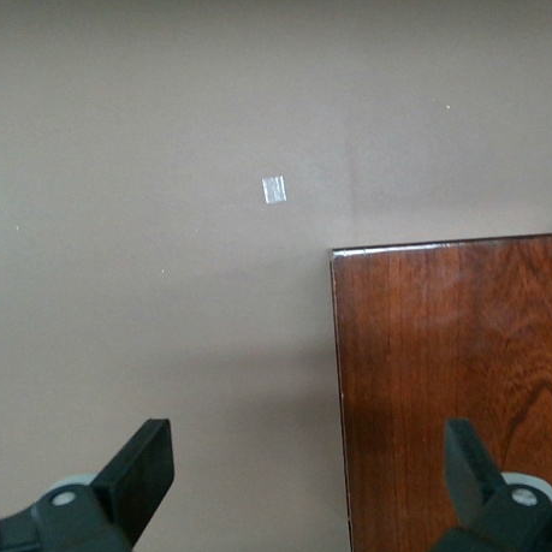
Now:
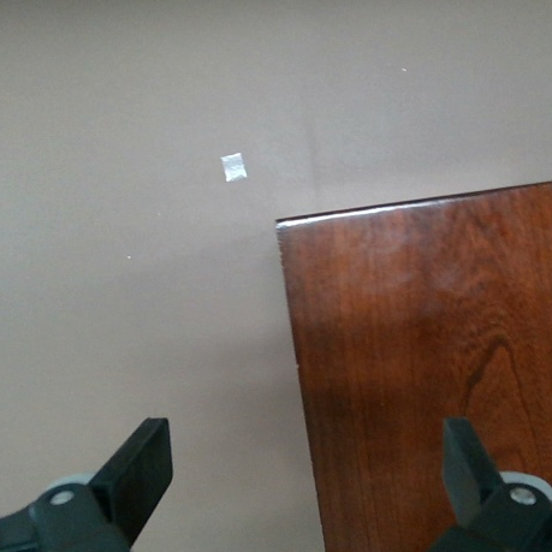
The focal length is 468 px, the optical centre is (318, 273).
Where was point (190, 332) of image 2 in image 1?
[218, 350]
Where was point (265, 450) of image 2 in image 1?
[283, 474]
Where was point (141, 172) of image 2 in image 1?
[182, 188]
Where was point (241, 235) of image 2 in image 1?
[276, 256]
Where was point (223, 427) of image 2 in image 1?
[242, 448]
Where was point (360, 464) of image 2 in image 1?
[397, 499]
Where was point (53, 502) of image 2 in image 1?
on the gripper
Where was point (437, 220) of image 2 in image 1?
[490, 260]
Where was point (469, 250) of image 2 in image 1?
[520, 292]
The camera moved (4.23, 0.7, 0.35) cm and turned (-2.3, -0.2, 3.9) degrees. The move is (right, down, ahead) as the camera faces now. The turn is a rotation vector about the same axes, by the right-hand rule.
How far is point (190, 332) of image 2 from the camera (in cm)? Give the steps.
Same point in image 1: (218, 350)
Lens distortion: small
Corrected for the turn = (218, 350) rotated by (2.3, 0.2, -3.9) degrees = (225, 337)
Parallax in x = 225 - 190 = 35 px
Pixels from centre = 225 - 318 = -93 px
Depth = (focal length * move right - pixels from centre * move ahead) / parallax = (468 * 4.23 - (-93) * 0.35) / 35 = (1979.64 - (-32.55)) / 35 = 2012.19 / 35 = 57.5 cm
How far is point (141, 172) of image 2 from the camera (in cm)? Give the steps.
Same point in image 1: (182, 188)
Lens distortion: small
Corrected for the turn = (182, 188) rotated by (2.3, 0.2, -3.9) degrees = (177, 178)
Parallax in x = 177 - 141 = 36 px
Pixels from centre = 177 - 318 = -141 px
Depth = (focal length * move right - pixels from centre * move ahead) / parallax = (468 * 4.23 - (-141) * 0.35) / 36 = (1979.64 - (-49.35)) / 36 = 2028.99 / 36 = 56.4 cm
